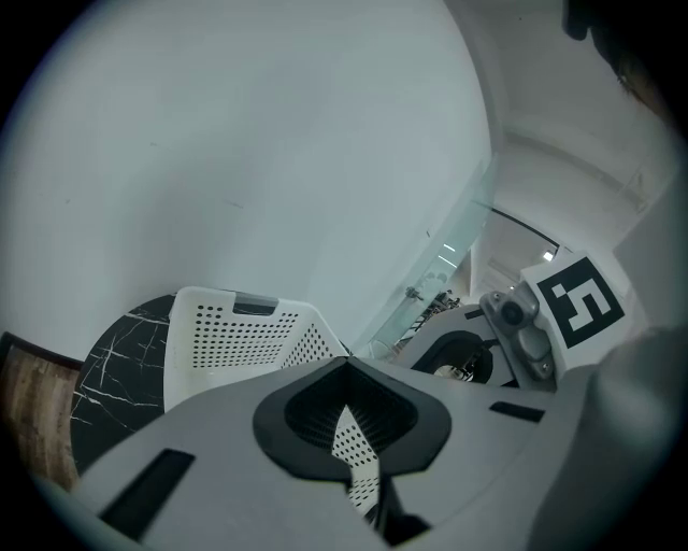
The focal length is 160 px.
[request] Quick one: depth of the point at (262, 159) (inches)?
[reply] 14.0 inches
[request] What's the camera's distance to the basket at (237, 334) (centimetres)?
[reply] 25.9 centimetres
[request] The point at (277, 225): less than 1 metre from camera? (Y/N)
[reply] Y
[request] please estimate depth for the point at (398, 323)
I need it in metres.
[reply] 1.260 metres
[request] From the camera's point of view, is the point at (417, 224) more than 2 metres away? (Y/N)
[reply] N
